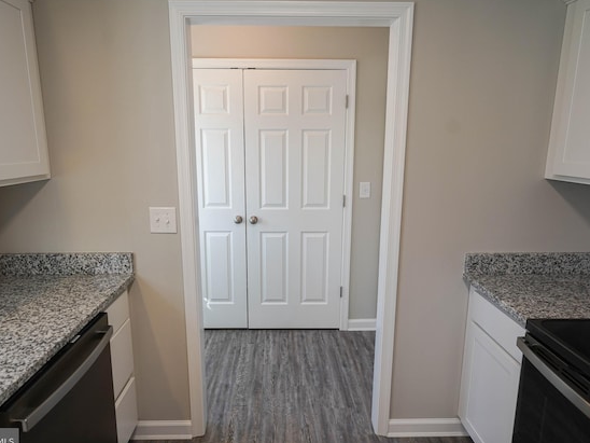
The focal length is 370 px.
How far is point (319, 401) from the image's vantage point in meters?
2.22

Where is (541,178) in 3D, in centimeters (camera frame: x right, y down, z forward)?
(115, -20, 175)

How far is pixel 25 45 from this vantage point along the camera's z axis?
1482 mm

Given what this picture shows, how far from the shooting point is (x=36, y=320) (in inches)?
49.5

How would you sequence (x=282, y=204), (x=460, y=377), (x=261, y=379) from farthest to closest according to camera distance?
1. (x=282, y=204)
2. (x=261, y=379)
3. (x=460, y=377)

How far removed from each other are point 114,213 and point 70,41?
0.76m

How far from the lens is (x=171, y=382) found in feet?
6.16

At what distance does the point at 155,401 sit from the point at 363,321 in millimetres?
1742

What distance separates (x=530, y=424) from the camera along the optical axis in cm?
131

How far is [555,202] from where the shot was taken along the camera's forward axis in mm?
1773

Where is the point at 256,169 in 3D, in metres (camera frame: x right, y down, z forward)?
(-0.29, -0.39, 2.78)

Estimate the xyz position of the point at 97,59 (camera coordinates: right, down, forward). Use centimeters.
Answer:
(-86, -70, 158)

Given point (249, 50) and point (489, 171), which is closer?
point (489, 171)

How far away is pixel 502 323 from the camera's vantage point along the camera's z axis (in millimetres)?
1538

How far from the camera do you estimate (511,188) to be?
5.75ft

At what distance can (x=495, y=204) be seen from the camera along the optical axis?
1763mm

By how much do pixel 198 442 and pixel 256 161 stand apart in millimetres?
1829

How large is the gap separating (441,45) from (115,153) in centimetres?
152

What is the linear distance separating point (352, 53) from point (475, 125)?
131 cm

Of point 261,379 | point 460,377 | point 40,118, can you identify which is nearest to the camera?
point 40,118

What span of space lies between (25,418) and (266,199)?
2065 millimetres

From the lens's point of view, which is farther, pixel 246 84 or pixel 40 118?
pixel 246 84

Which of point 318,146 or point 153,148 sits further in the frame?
point 318,146
